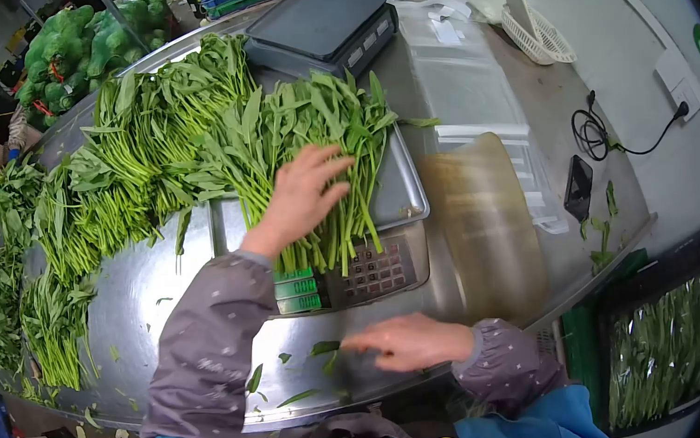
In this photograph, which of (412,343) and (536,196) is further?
(536,196)

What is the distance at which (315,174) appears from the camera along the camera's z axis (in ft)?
1.068

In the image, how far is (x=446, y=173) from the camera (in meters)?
0.565

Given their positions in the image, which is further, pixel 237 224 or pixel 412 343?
pixel 237 224

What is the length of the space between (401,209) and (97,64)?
1.860m

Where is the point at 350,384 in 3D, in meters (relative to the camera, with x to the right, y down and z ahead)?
(0.011, 0.290, 0.441)

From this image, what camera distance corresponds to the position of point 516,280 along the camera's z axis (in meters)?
0.462

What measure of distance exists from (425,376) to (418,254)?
0.234 meters

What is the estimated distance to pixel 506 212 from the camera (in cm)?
48.0

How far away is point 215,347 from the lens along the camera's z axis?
8.71 inches

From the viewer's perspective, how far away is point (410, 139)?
0.604 m

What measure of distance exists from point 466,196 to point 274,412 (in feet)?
1.834

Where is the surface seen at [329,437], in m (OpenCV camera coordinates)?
(-0.012, 0.245, 0.252)

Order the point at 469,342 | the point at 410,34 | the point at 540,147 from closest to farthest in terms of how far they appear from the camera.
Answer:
1. the point at 469,342
2. the point at 540,147
3. the point at 410,34

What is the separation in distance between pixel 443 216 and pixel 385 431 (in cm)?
41.1

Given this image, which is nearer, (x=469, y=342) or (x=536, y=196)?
(x=469, y=342)

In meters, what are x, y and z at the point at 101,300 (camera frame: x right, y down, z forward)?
(-0.610, 0.212, 0.487)

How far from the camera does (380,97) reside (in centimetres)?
47.5

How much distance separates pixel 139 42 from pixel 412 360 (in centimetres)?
195.2

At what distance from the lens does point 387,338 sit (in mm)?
307

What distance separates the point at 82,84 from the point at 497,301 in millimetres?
2214

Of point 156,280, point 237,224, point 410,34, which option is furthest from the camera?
point 410,34

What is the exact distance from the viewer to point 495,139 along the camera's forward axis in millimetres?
499
